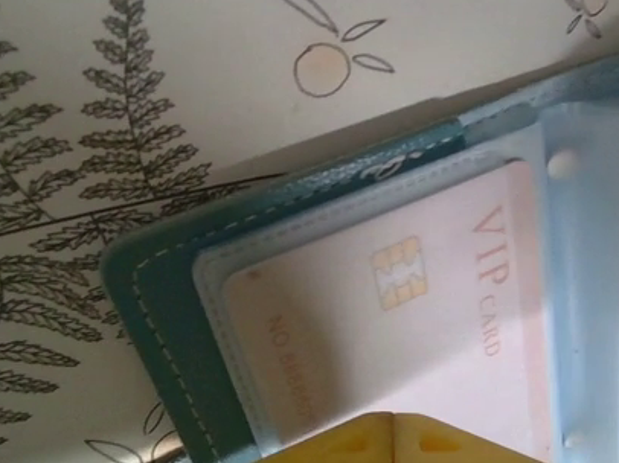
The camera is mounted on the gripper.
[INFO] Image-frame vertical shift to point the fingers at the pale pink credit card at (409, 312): up
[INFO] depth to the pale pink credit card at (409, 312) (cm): 10
